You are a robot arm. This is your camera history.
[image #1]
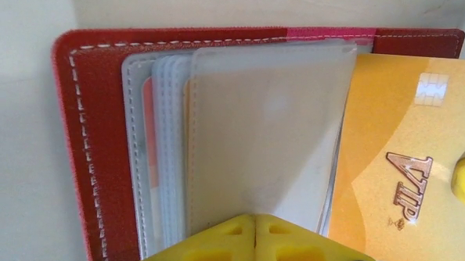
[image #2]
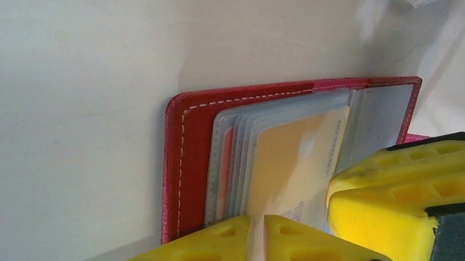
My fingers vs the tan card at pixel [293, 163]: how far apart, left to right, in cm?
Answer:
Right: 1.3 centimeters.
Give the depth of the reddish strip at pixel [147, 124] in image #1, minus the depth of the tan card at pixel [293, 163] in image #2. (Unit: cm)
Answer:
-3.5 centimeters.
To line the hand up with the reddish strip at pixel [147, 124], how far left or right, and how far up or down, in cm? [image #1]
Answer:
Left: 2.5 centimeters / up: 4.0 centimeters.
